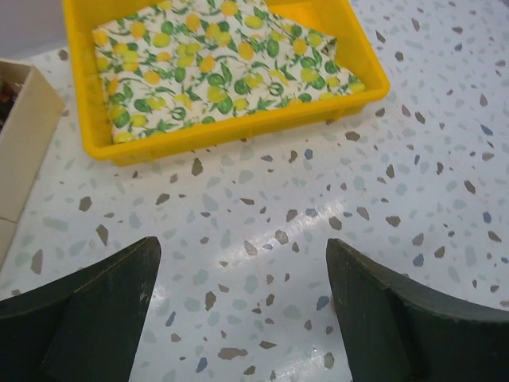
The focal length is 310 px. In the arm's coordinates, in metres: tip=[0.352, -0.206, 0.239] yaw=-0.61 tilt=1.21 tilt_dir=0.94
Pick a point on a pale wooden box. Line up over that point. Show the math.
Pale wooden box: at (29, 127)
Where the gripper would land: (238, 283)
Offset right in the picture ≈ -0.241 m
Offset up in the picture ≈ 0.165 m
Picture right, in the arm's axes = (cos(yaw), sin(yaw)) = (cos(-0.61), sin(-0.61)) = (0.820, -0.573)
Picture up, in the arm's axes = (-sin(yaw), cos(yaw)) = (0.573, 0.820)
Move = offset right × picture right + offset up × picture up = -0.241 × (0.820, -0.573) + 0.165 × (0.573, 0.820) = (-0.103, 0.273) m
Target = tip + move = (0.352, -0.206) + (-0.103, 0.273) = (0.249, 0.067) m
Distance to move = √((-0.103)² + 0.273²) = 0.292 m
Lined up to begin with (within 0.02 m)? 0.292 ≥ 0.02, so no
